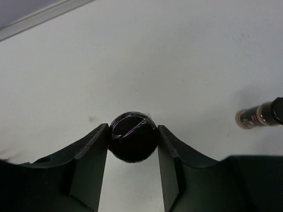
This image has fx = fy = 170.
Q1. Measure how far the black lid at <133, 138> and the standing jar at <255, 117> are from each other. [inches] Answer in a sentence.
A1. It's about 9.7 inches.

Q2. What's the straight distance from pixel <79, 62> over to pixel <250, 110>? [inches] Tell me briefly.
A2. About 13.8 inches apart.

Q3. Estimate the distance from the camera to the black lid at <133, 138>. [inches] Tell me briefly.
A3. Somewhere near 5.4 inches.

